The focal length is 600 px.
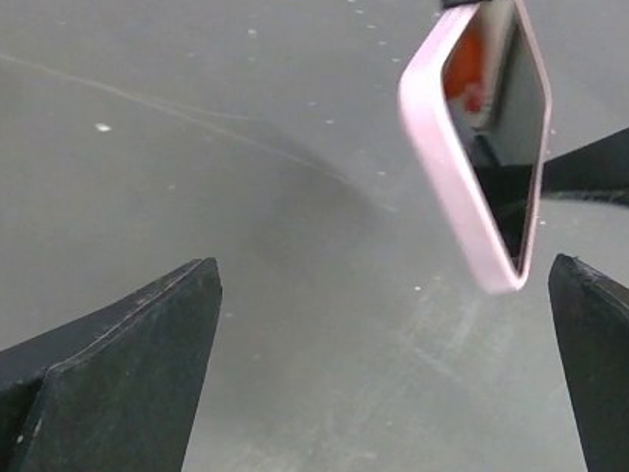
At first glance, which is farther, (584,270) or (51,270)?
(51,270)

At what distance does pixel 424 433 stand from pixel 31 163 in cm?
27.0

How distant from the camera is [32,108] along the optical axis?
34.4 cm

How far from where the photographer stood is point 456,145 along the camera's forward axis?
150mm

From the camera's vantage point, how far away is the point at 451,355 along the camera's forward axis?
14.66 inches

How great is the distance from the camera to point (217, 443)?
1.078 feet

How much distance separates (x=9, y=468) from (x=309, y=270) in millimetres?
291

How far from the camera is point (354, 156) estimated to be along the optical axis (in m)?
0.39

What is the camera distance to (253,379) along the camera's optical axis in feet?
1.12

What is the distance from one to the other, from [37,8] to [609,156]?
327mm

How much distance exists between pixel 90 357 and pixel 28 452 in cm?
1.7

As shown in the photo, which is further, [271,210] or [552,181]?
[271,210]

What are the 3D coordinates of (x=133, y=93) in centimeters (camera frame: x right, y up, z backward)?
(-10.7, 8.5, -36.0)

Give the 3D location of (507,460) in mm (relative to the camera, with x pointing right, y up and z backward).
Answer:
(120, -139, -366)

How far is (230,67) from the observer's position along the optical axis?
0.38m

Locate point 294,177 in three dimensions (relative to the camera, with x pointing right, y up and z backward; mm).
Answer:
(-12, 37, -374)

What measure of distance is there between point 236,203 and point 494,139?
206 millimetres

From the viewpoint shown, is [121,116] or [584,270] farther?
[121,116]

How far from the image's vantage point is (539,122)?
0.783 feet

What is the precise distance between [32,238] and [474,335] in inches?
10.36

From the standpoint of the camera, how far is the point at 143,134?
1.169ft

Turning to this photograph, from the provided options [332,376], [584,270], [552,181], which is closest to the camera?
[584,270]

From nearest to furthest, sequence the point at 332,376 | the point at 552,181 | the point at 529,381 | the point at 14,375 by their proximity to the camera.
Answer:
the point at 14,375 < the point at 552,181 < the point at 332,376 < the point at 529,381
